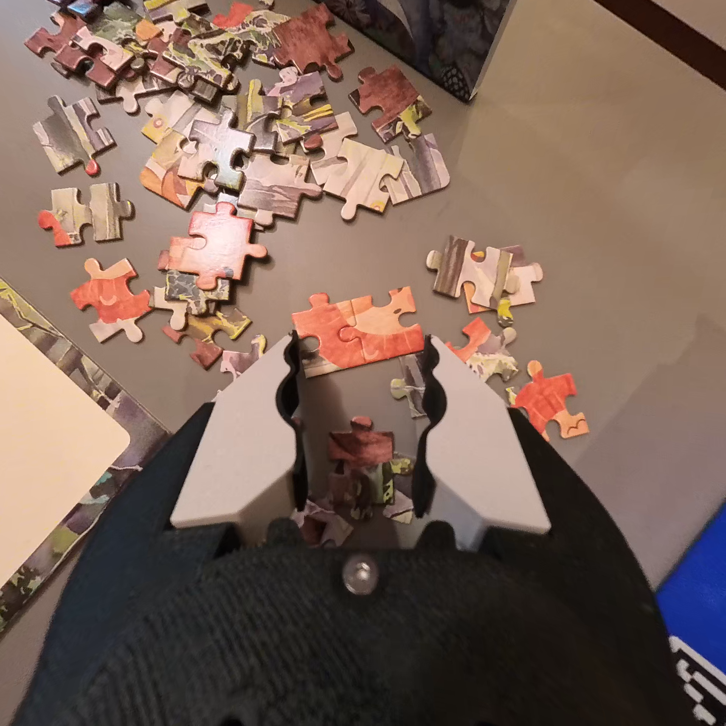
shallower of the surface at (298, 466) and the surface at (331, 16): The surface at (298, 466)
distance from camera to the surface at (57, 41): 17 centimeters
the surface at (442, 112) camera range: 17 centimeters
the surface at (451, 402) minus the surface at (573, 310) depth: -6 centimeters
